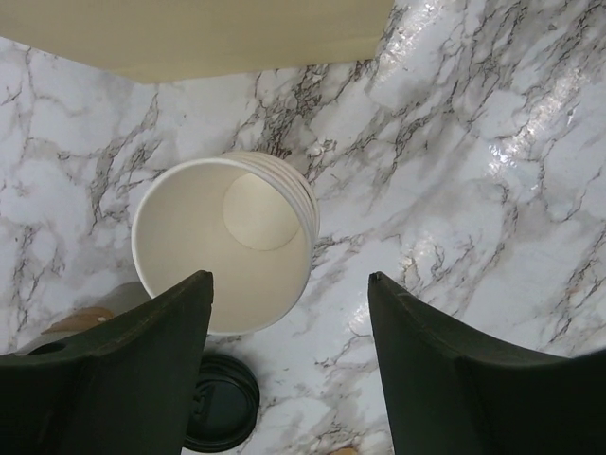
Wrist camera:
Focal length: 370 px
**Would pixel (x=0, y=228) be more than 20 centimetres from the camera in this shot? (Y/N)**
Y.

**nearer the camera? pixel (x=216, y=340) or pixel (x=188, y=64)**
Pixel (x=188, y=64).

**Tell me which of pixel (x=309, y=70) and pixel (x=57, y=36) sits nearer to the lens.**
Pixel (x=57, y=36).

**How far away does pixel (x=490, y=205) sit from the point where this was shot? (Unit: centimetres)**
About 33.4 centimetres.

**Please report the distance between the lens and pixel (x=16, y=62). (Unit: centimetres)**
About 34.4 centimetres.

